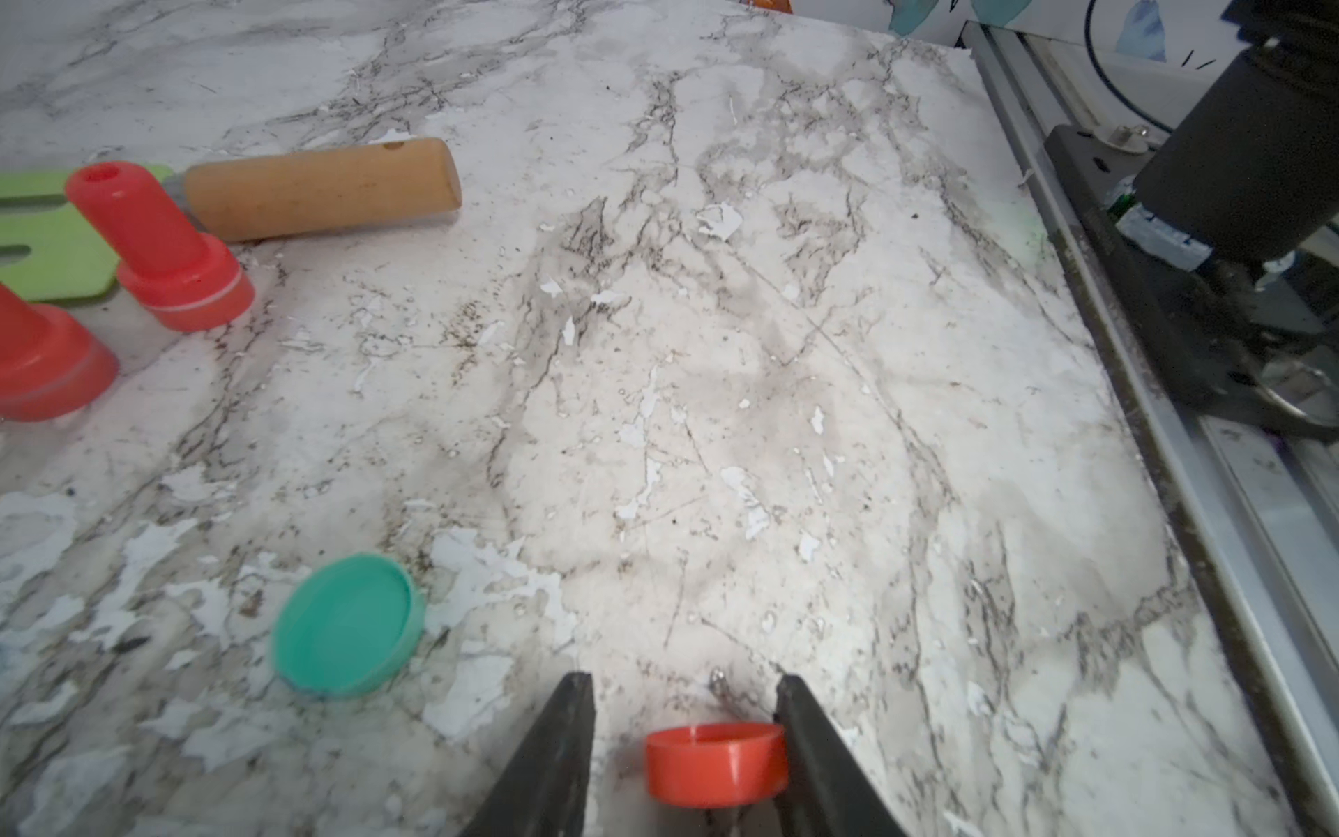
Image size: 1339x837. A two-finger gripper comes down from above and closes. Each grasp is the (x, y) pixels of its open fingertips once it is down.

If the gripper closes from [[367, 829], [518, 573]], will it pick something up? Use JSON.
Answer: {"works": false, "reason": "misses"}

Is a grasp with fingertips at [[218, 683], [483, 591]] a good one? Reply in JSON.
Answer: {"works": true}

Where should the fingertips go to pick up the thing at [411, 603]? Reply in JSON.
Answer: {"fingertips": [[260, 755], [437, 528]]}

